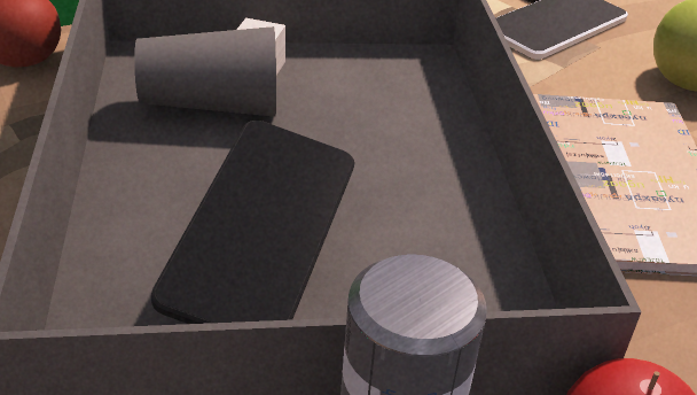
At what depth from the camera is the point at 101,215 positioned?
0.549 meters

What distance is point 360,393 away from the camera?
1.087 feet

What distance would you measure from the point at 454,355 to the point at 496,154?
0.337m

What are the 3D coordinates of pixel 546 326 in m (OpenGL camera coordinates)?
(0.094, -0.061, -0.404)

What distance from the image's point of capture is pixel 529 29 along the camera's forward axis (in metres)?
0.778

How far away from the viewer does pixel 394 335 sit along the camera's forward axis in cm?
30.7

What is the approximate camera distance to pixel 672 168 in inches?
24.23

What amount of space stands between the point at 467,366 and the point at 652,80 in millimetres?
496

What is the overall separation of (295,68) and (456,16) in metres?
0.149

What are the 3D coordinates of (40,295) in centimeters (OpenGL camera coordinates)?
(-16.4, -5.2, -46.6)

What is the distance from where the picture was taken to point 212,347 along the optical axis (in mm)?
389

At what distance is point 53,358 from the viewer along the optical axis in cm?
38.3

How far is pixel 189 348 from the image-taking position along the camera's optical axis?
0.388 meters

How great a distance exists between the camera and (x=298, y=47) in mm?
734

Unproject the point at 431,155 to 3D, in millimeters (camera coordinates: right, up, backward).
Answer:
(60, 30, -622)
